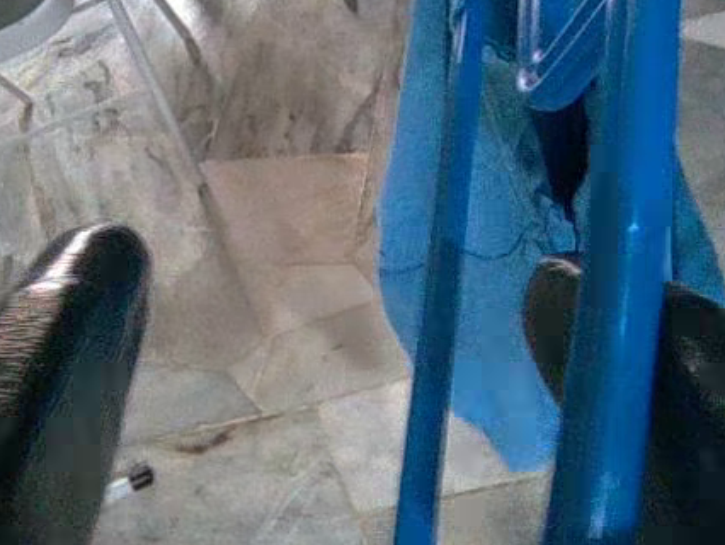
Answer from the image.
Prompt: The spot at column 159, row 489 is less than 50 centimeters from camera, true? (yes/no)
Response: no

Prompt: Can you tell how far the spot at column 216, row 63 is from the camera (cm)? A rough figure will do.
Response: The depth of the spot at column 216, row 63 is 132 centimeters.

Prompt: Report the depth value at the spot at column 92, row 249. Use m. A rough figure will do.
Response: From where the picture was taken, the spot at column 92, row 249 is about 0.08 meters away.

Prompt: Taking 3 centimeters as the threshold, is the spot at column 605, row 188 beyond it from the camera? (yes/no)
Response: yes

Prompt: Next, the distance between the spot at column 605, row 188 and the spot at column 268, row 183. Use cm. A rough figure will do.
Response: distance from the spot at column 605, row 188 to the spot at column 268, row 183 is roughly 109 centimeters

